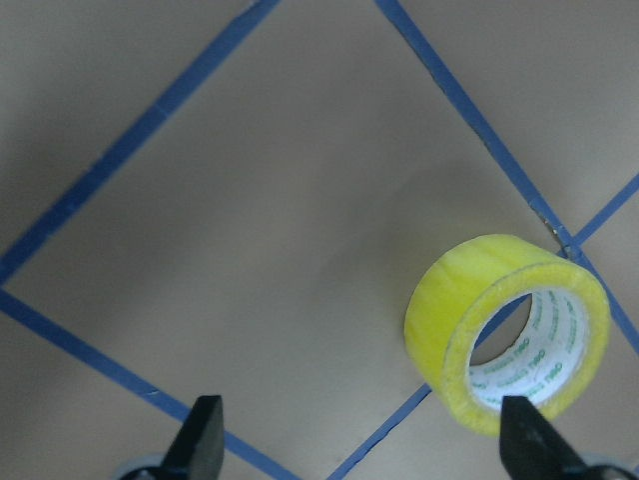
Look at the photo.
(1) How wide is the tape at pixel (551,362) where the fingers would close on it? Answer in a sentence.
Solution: A gripper closing on the tape at pixel (551,362) needs an opening of about 11.8 cm.
